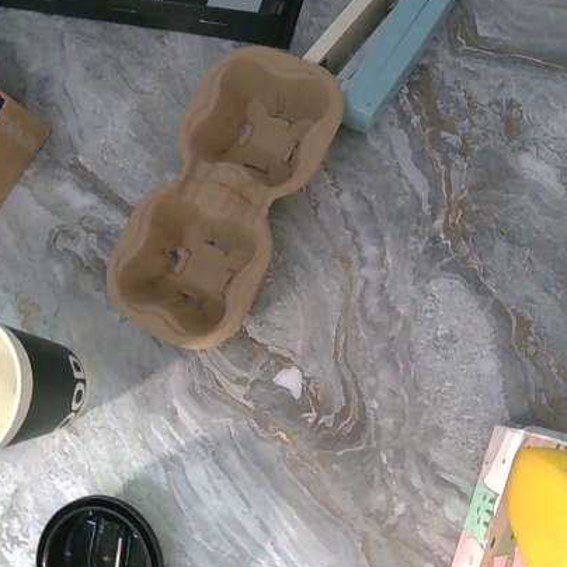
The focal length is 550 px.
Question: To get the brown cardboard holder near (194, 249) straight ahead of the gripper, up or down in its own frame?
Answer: down

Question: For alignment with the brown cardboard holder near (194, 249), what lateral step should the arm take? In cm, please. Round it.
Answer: left: 3 cm

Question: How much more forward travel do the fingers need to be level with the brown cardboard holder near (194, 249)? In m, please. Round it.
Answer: approximately 0.31 m

